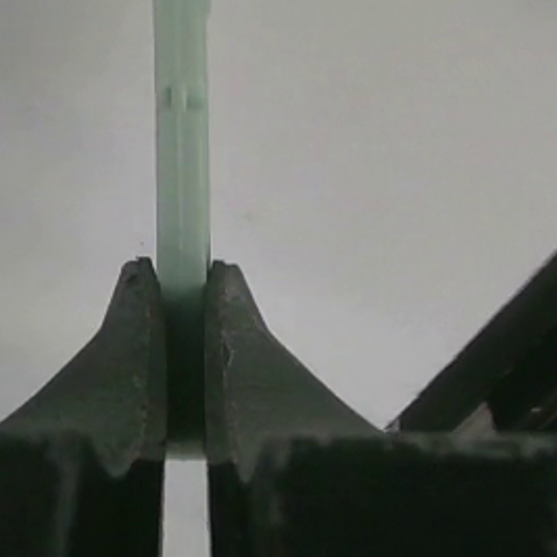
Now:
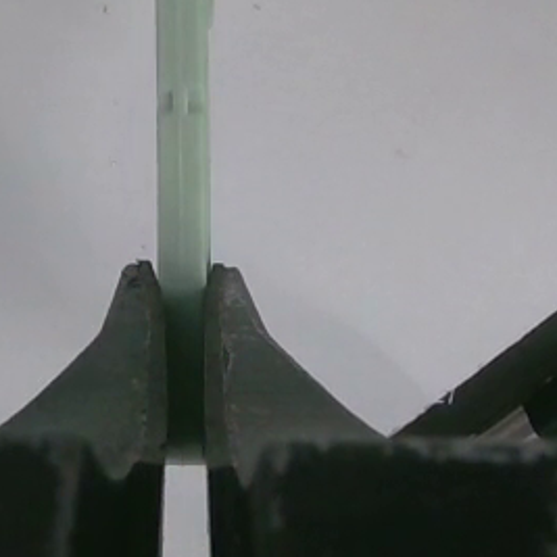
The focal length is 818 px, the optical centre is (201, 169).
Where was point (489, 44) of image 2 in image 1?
[315, 77]
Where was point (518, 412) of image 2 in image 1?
[482, 407]
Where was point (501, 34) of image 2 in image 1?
[326, 62]
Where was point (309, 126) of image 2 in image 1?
[144, 206]
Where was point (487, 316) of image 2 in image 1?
[409, 341]
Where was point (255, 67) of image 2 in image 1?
[60, 163]
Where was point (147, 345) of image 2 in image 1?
on the gripper
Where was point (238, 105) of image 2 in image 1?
[58, 203]
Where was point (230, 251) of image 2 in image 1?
hidden
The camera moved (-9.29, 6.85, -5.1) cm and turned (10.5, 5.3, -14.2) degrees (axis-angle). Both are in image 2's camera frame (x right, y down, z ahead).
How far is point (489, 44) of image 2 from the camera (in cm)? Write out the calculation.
Match in image 1: (315, 77)
Lens distortion: small
Without the rotation = (315, 77) rotated by (-10.5, -5.3, 14.2) degrees = (240, 247)
Disparity in x = 240 - 489 = -249 px
Pixels from centre = 240 - 201 = 39 px
Depth = (focal length * move right - pixels from centre * move ahead) / disparity = (818 * (-9.29) - 39 * (-5.1)) / (-249) = (-7599.22 - (-198.9)) / (-249) = -7400.32 / (-249) = 29.7 cm
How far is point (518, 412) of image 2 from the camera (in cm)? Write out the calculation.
Match in image 1: (482, 407)
Lens distortion: small
Without the rotation = (482, 407) rotated by (-10.5, -5.3, 14.2) degrees = (330, 629)
Disparity in y = 629 - 412 = 217 px
Pixels from centre = 629 - 169 = 460 px
Depth = (focal length * move down - pixels from centre * move ahead) / disparity = (818 * 6.85 - 460 * (-5.1)) / 217 = (5603.3 - (-2346)) / 217 = 7949.3 / 217 = 36.6 cm
